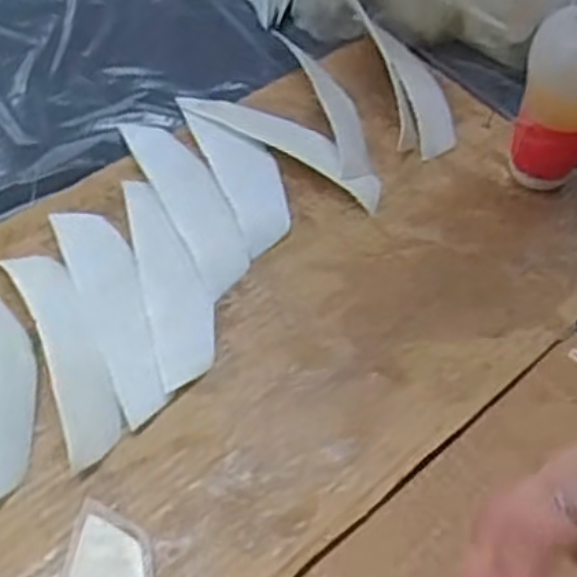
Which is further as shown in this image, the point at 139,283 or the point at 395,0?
the point at 395,0

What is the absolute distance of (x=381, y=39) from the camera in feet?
2.163

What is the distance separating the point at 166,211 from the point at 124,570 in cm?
22.4

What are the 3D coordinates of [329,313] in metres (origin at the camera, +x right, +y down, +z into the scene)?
(0.025, 0.015, 0.499)

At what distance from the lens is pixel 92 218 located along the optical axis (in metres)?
0.533

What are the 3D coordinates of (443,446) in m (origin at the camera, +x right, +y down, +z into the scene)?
(0.085, 0.086, 0.448)

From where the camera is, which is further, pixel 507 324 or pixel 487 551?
pixel 507 324

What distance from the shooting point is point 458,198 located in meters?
0.564

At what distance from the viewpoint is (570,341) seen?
0.496 meters

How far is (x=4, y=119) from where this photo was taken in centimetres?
58.2

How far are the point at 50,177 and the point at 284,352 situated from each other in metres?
0.206

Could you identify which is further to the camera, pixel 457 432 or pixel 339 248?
pixel 339 248

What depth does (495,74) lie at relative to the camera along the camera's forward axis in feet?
2.131

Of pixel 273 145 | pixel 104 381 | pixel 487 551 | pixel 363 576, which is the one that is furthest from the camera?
pixel 273 145

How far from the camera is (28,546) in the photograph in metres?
0.413

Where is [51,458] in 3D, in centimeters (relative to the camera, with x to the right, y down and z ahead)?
(-12.5, 8.9, 43.7)

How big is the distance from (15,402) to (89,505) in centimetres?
7.0

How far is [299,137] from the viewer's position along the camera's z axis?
0.584 meters

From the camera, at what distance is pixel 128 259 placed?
19.82 inches

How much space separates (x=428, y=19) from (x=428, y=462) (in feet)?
1.216

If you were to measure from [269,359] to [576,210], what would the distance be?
250 mm

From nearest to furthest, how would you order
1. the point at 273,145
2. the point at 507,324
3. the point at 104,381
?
1. the point at 104,381
2. the point at 507,324
3. the point at 273,145

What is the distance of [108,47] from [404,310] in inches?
12.97
